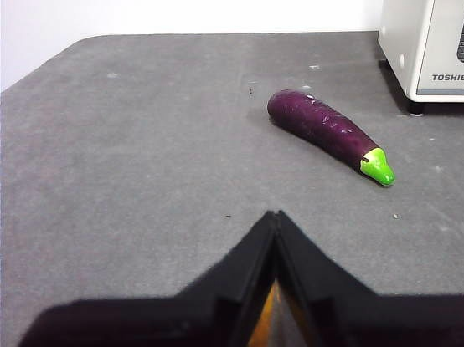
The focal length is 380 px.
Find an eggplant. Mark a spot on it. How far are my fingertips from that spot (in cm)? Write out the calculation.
Where the fingertips would meet: pixel (277, 238), depth ≈ 12.3 cm
Eggplant: pixel (302, 114), depth ≈ 38.2 cm
Forward = object depth - fingertip depth = 38.2 - 12.3 = 25.9 cm
Right of the fingertips ≈ 2.8 cm
Down from the fingertips ≈ -6.2 cm
Straight-line distance = √(forward² + right² + down²) = √(25.9² + 2.8² + (-6.2)²) = 26.8 cm
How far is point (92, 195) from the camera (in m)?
0.330
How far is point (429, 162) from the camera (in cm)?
36.0
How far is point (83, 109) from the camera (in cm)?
47.0
